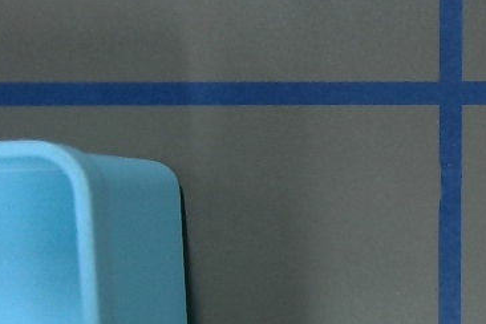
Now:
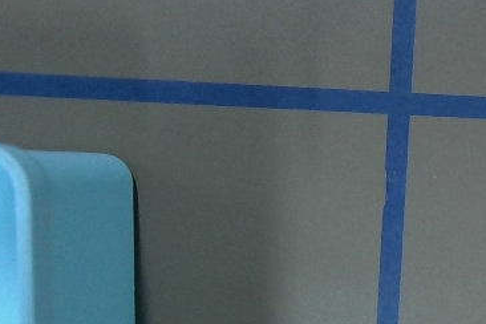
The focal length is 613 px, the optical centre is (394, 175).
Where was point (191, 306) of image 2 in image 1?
[245, 315]
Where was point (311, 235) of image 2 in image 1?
[365, 235]
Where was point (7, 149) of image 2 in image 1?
[67, 149]
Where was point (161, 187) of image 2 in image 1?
[208, 193]
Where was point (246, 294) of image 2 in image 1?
[301, 300]
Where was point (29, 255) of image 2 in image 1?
[93, 259]
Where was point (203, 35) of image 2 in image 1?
[245, 33]
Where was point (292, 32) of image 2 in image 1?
[336, 25]
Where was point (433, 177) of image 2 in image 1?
out of view
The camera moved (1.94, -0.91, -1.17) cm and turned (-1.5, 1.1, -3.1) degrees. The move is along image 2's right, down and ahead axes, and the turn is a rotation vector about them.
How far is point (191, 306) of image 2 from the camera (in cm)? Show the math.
In image 1: (245, 315)
Lens distortion: small
Without the rotation = (245, 315) rotated by (1.5, -1.1, 3.1) degrees = (226, 290)
Parallax in x = 226 - 191 = 35 px
Pixels from centre = 226 - 394 = -168 px
Depth = (focal length * move right - pixels from centre * move ahead) / parallax = (613 * 1.94 - (-168) * (-1.17)) / 35 = (1189.22 - 196.56) / 35 = 992.66 / 35 = 28.4 cm
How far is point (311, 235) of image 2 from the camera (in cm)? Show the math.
In image 1: (365, 235)
Lens distortion: small
Without the rotation = (365, 235) rotated by (1.5, -1.1, 3.1) degrees = (351, 217)
Parallax in x = 351 - 311 = 40 px
Pixels from centre = 351 - 394 = -43 px
Depth = (focal length * move right - pixels from centre * move ahead) / parallax = (613 * 1.94 - (-43) * (-1.17)) / 40 = (1189.22 - 50.31) / 40 = 1138.91 / 40 = 28.5 cm
